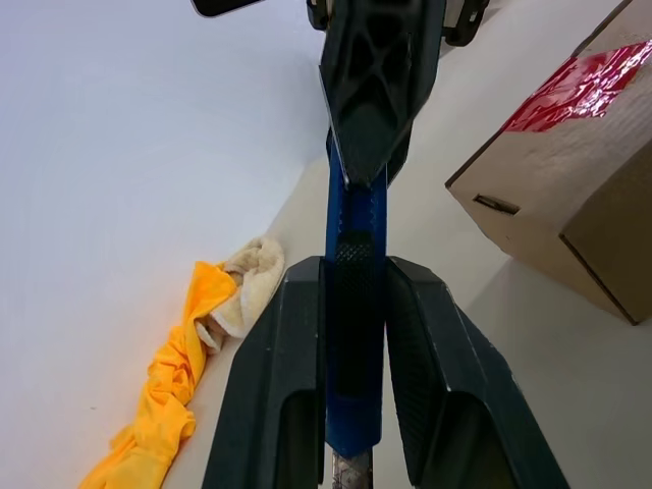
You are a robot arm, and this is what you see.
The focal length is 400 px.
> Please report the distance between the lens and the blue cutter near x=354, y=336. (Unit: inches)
3.5 inches.
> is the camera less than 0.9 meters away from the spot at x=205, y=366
Yep.
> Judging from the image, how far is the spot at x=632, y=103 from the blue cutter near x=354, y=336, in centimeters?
15.1 centimeters.
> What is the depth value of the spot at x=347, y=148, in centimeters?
9.0 centimeters.
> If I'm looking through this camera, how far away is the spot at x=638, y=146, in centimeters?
13.6 centimeters.
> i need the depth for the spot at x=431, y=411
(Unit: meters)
0.062 meters.
